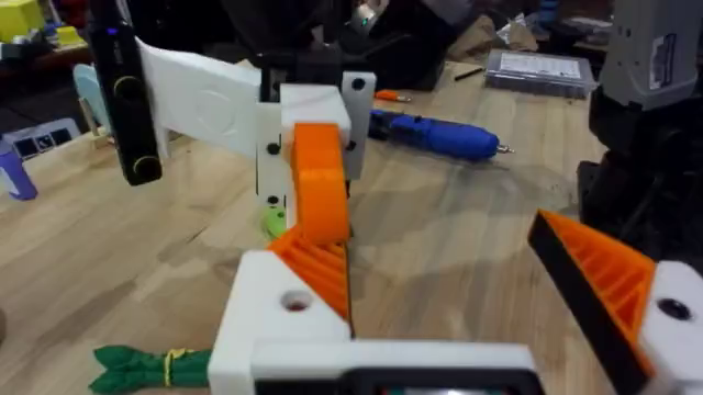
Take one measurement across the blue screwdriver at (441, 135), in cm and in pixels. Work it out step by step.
Real size ≈ 4.4 cm
Endpoints: (438, 152), (444, 121)
Apparent size = √((444 − 438)² + (152 − 121)²) = 32 px
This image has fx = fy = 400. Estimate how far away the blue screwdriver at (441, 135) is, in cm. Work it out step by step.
Distance = focal length × real size ÷ apparent size = 400 × 4.4 ÷ 32 = 55.0 cm
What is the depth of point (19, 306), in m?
0.353
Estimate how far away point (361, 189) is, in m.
0.506
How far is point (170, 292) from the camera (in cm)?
36.9
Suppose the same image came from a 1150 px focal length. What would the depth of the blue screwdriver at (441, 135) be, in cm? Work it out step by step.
Distance = focal length × real size ÷ apparent size = 1150 × 4.4 ÷ 32 = 158.1 cm
